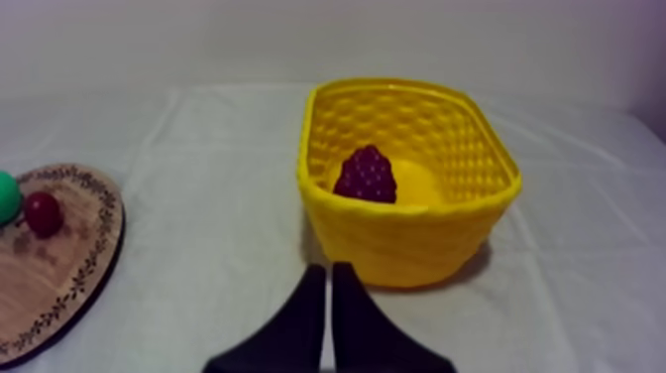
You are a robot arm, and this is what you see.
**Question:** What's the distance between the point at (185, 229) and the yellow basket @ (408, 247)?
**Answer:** Just about 22.9 cm.

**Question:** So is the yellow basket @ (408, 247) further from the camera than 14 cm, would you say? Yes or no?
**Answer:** yes

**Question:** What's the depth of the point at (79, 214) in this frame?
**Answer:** Looks like 35.9 cm.

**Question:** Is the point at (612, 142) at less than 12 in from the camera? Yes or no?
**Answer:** no

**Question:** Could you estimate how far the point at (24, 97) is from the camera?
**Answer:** Its depth is about 60.3 cm.

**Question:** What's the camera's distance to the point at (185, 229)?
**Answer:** That's 36.7 cm.

